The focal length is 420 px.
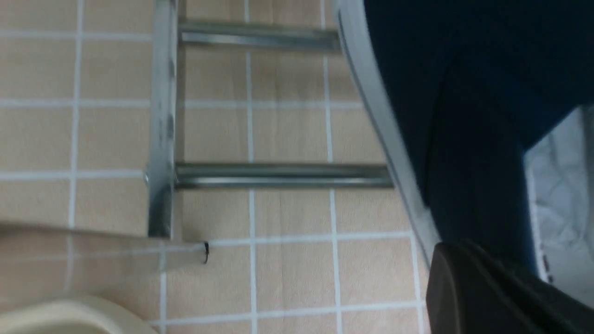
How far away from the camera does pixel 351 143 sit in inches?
10.12

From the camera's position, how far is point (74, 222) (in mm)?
226

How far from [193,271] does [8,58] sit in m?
0.158

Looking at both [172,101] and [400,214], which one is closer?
[172,101]

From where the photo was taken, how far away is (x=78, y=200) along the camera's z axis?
22.8 centimetres

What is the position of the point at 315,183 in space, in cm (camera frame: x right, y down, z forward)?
(0.7, 0.5, 18.0)

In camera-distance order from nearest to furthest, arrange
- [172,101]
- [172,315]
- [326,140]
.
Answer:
[172,101] → [172,315] → [326,140]

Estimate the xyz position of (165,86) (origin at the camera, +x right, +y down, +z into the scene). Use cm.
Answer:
(-5.3, -3.4, 16.7)

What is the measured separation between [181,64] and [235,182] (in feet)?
0.183

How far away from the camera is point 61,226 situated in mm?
225

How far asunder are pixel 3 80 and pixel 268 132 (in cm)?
15.0

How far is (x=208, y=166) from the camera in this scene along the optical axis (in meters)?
0.173

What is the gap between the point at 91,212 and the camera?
0.749 feet

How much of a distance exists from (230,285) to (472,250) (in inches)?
6.08

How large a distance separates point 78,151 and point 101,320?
0.303ft

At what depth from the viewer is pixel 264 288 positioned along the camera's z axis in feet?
0.770

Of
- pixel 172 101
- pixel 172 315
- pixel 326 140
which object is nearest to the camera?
pixel 172 101

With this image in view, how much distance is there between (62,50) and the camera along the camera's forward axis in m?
0.241

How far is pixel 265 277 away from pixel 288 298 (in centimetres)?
1.7

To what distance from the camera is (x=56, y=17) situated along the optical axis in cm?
24.3

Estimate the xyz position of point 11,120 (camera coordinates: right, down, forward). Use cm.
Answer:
(-15.7, -2.8, 23.0)

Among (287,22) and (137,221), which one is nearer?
(137,221)

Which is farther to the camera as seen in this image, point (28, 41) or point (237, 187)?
point (28, 41)
